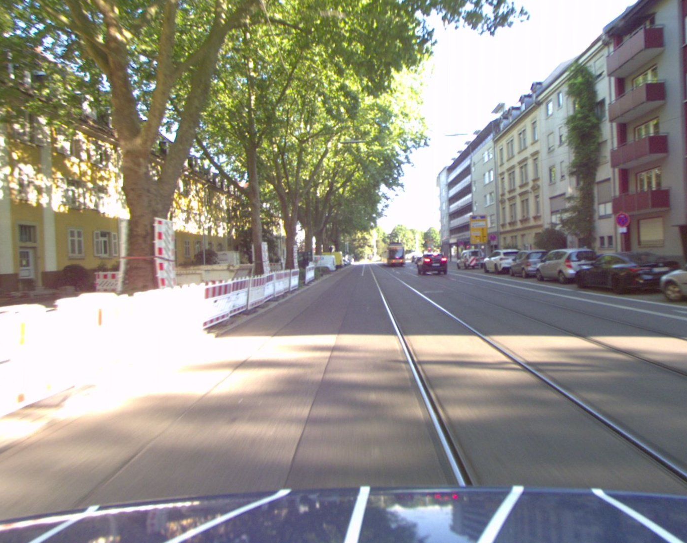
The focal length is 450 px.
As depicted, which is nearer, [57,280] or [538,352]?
[538,352]

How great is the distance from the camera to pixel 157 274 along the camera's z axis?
11.8 meters

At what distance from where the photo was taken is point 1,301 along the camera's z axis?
19.8m

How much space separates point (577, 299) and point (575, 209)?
17400 millimetres

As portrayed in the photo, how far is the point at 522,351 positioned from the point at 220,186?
55480mm

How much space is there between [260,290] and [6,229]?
15.0 m

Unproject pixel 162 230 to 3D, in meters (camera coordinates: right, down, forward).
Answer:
(-4.69, -1.08, 12.09)

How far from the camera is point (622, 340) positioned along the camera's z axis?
8.11 m

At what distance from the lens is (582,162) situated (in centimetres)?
2946

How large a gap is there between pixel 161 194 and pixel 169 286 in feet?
8.14

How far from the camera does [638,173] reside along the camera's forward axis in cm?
2540

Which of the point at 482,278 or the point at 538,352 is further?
the point at 482,278

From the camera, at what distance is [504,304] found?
14.2 m

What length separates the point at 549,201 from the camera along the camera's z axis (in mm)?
37285

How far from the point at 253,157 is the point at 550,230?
26104 millimetres

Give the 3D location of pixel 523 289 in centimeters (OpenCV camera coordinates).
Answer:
(818, 81, 1991)

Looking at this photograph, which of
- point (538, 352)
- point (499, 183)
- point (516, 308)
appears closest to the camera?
point (538, 352)

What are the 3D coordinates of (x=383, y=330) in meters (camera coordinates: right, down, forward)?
(0.92, 1.30, 10.02)

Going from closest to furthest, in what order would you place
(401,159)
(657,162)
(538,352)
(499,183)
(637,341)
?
1. (538,352)
2. (637,341)
3. (657,162)
4. (401,159)
5. (499,183)

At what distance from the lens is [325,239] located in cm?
6665

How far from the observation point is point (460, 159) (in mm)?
74430

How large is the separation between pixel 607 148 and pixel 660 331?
2363 centimetres
